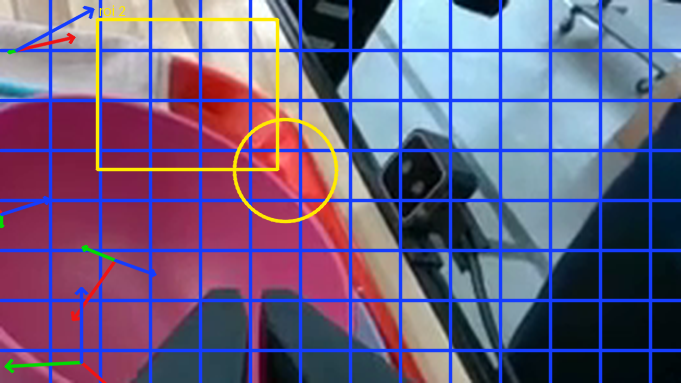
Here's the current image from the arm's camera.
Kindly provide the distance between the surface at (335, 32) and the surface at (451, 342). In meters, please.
around 0.538 meters
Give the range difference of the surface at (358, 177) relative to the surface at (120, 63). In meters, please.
around 0.079 meters
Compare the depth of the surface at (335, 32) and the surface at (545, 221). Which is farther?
the surface at (545, 221)
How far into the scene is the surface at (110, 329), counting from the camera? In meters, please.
around 0.330 meters
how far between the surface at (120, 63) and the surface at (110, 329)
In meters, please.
around 0.202 meters
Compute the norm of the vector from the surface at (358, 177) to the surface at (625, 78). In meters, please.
around 3.436 meters
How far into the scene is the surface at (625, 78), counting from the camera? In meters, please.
around 3.763 meters
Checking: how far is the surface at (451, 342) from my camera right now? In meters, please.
around 0.475 meters
